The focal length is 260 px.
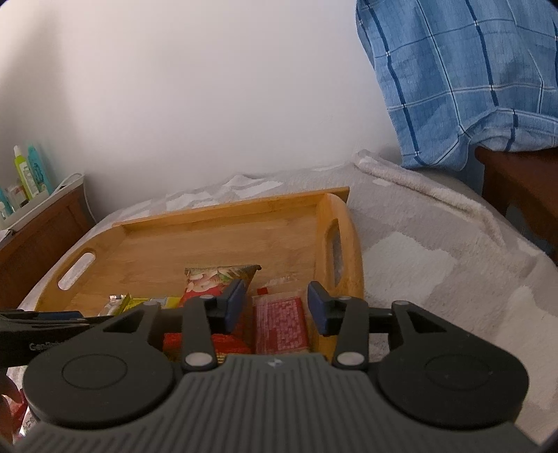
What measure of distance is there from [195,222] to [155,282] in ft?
0.383

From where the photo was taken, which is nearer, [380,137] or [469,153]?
[469,153]

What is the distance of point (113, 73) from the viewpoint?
47.4cm

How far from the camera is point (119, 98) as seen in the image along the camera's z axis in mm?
509

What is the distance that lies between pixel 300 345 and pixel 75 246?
22.75 inches

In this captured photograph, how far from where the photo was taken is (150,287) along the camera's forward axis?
24.1cm

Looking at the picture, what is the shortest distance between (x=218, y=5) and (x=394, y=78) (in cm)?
38.4

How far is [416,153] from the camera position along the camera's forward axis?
1.460 feet

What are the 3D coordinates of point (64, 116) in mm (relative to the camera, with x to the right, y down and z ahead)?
(-631, -313, 530)

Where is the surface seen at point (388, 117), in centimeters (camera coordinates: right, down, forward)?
(23.4, -21.8, 47.5)

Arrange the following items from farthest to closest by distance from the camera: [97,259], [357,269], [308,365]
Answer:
[97,259] → [357,269] → [308,365]

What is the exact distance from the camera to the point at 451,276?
6.95 inches

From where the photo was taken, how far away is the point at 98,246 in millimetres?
322

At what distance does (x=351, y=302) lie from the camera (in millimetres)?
92

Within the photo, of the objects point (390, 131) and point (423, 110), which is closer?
point (423, 110)

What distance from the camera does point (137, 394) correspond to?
40 mm

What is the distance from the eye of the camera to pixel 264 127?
0.527 m

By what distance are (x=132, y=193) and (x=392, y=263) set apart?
668 mm

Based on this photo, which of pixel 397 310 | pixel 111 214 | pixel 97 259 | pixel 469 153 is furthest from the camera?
pixel 111 214

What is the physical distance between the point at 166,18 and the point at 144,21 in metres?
0.062

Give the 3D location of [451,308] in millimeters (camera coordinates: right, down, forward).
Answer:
(128, 63, 151)

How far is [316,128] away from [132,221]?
39.6cm

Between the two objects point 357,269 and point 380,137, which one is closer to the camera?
point 357,269
